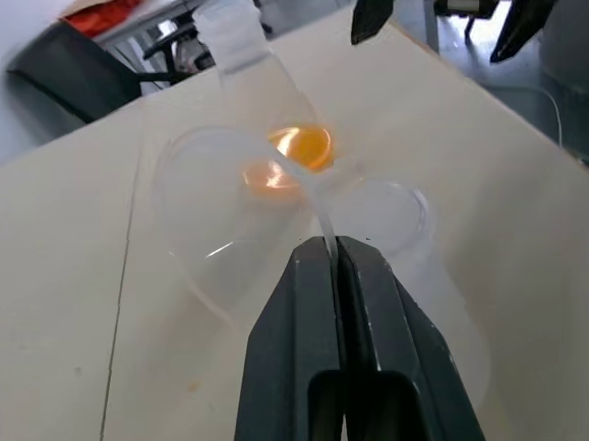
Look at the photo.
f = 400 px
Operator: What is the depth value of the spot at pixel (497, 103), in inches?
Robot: 15 inches.
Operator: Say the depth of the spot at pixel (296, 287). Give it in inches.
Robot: 3 inches.
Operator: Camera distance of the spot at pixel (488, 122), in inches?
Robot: 14 inches.
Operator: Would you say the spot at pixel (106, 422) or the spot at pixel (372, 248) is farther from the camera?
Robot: The spot at pixel (106, 422).
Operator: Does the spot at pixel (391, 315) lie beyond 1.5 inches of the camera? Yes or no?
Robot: Yes.
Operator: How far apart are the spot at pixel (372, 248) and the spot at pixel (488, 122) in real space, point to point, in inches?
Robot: 13 inches.
